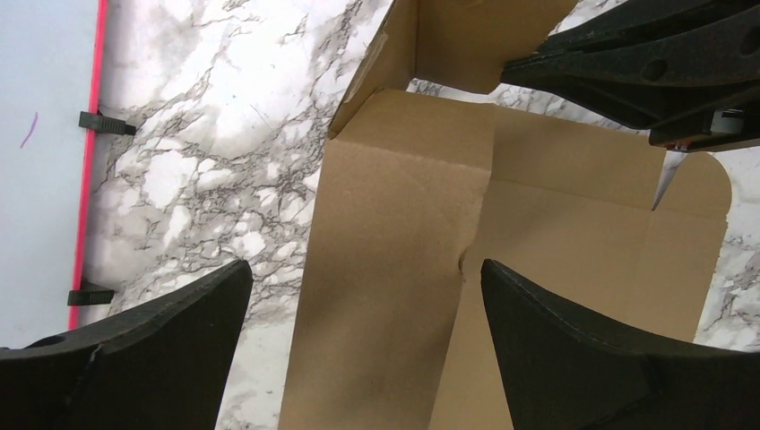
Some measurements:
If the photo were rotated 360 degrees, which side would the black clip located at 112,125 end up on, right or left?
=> Left.
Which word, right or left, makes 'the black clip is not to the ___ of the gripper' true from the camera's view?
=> Right.
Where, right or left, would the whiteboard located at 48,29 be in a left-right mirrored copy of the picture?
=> Right.
